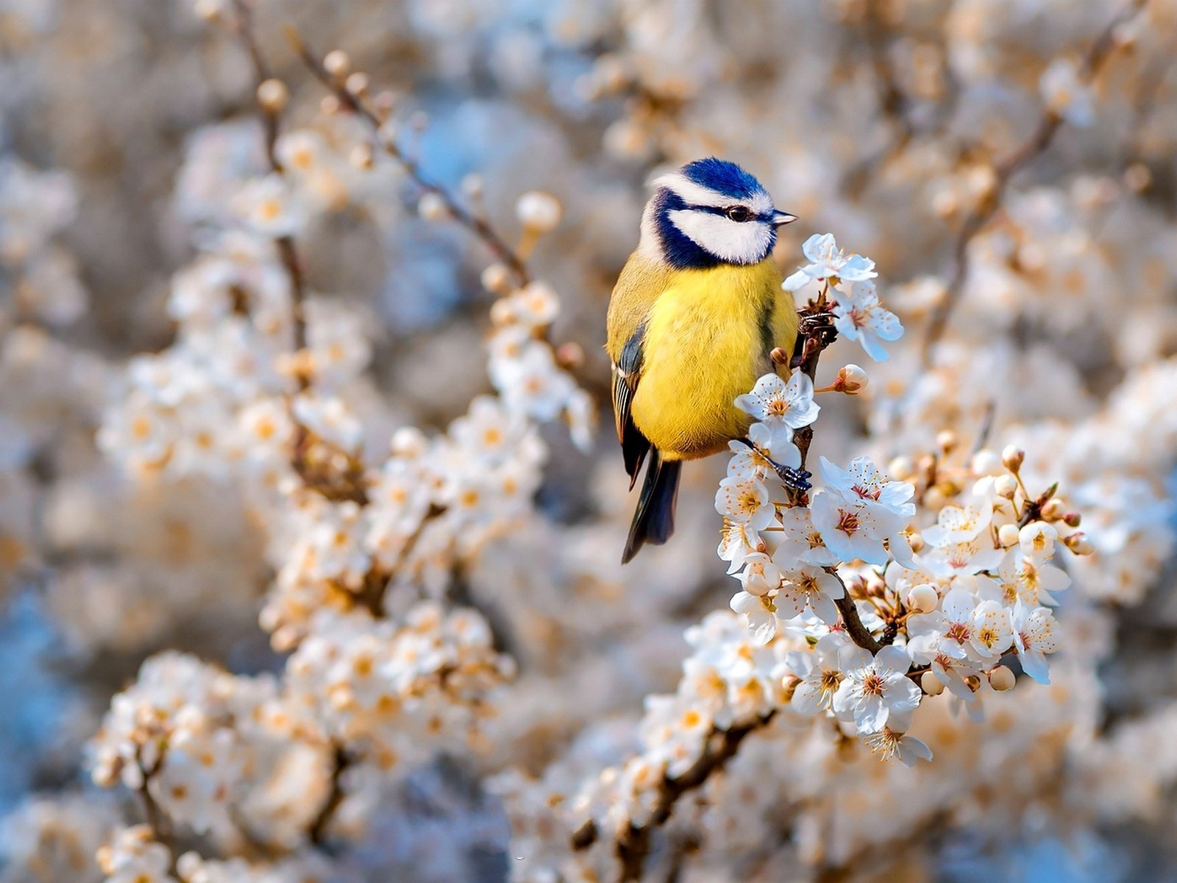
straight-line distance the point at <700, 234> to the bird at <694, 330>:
3 centimeters
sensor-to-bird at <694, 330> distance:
41 centimeters
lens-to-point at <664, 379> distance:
41 centimeters
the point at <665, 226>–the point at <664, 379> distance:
4 centimeters
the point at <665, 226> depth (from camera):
43 centimeters
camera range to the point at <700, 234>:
42 centimeters
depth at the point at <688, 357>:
41 centimeters
